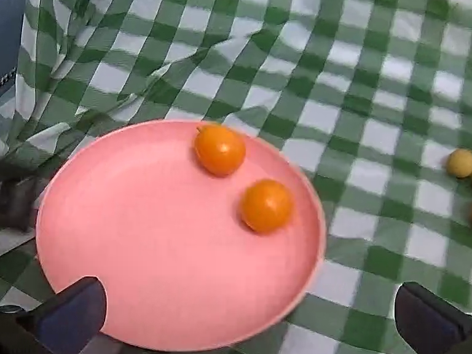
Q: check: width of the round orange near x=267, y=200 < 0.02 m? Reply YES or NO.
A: NO
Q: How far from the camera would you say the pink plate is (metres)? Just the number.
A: 0.329
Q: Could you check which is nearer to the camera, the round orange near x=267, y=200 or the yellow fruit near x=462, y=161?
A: round orange
